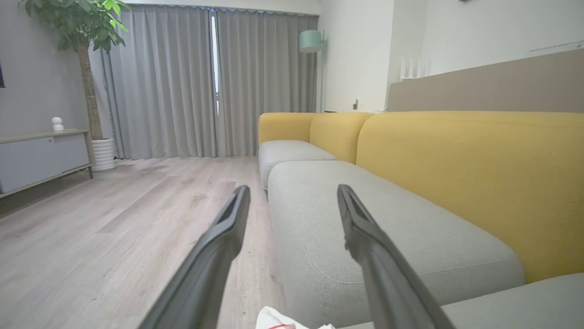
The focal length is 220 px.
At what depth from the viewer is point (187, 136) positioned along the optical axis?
127.32 inches

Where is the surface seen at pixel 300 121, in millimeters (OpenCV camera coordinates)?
(98, -626, 2597)

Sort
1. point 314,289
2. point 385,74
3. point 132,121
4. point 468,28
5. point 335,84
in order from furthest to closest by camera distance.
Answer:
1. point 132,121
2. point 335,84
3. point 385,74
4. point 468,28
5. point 314,289

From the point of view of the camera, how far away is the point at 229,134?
10.932 ft

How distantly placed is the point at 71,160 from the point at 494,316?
279.0cm

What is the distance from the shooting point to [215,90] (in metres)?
3.16

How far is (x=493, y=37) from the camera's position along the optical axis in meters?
1.15

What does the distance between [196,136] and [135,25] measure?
5.245 ft

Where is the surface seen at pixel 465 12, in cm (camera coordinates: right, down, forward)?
(105.0, -99.0, 128.9)

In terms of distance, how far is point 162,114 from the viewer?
122.09 inches

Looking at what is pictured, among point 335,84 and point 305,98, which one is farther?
point 305,98

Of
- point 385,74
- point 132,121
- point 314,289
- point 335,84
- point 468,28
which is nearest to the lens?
point 314,289

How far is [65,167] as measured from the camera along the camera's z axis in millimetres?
1835

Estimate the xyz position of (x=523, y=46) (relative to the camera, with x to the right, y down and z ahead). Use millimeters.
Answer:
(1119, -625, 1007)

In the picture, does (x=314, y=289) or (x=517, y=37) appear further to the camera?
(x=517, y=37)

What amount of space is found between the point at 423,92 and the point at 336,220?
1.16 m

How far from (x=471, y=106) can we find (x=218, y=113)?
2.98 meters

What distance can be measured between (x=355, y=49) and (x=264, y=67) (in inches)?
59.43

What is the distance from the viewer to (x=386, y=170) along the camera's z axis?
1.20 metres

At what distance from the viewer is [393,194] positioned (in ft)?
2.79

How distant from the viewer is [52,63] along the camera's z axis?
2.06m

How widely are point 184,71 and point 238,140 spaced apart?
46.64 inches

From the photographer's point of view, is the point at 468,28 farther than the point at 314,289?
Yes
